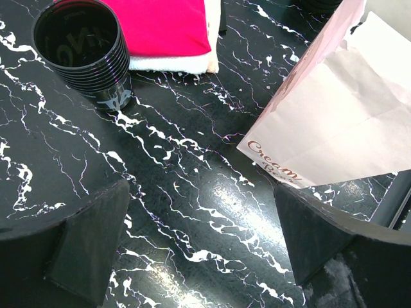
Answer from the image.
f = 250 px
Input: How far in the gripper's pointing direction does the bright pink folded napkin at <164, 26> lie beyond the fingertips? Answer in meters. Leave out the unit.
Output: 0.302
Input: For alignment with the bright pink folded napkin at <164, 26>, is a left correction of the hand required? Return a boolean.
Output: True
